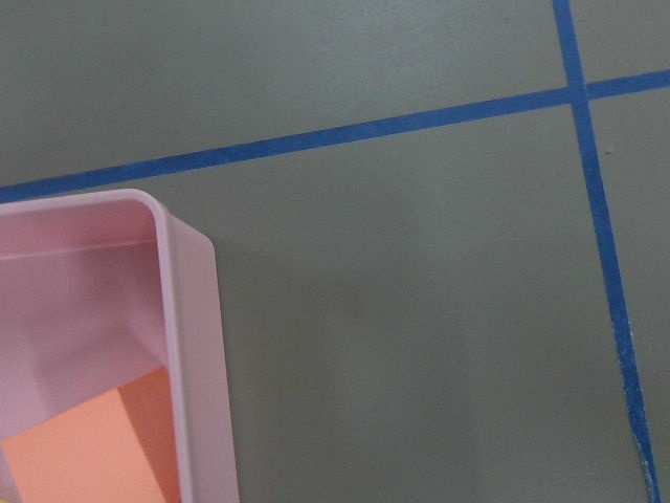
The actual distance between the spot at column 314, row 128 and the spot at column 132, row 441 is close to 19.5 cm.
The distance from the spot at column 74, row 358 to the spot at column 218, row 131 is 16.1 cm.
The spot at column 132, row 441 appears at a camera distance of 22.4 cm.
The spot at column 302, row 452 and the spot at column 304, row 421 sit about 1.8 cm from each other.
The depth at the spot at column 314, row 128 is 29.2 cm.
The depth of the spot at column 304, row 421 is 28.6 cm.
From where the picture was taken, the spot at column 441, row 40 is about 29.2 cm away.
